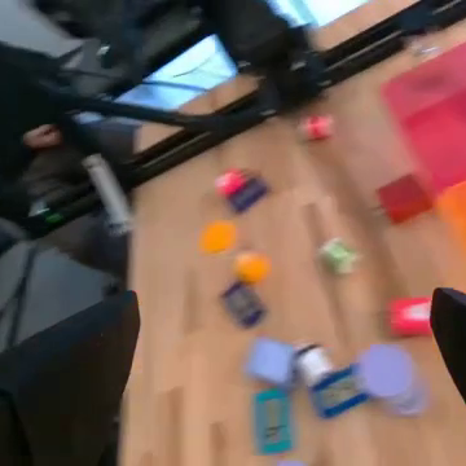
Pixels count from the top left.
**Question:** Two claims: the pale blue block at pixel 269,364 is to the left of the red block at pixel 405,201, or the pale blue block at pixel 269,364 is to the right of the red block at pixel 405,201, from the camera's view. Which direction appears in the false claim: right or left?
Options: left | right
**Answer:** right

**Question:** Would pushing the red block at pixel 405,201 to the left, as seen from the camera, move it toward the pale blue block at pixel 269,364?
Options: yes | no
**Answer:** yes

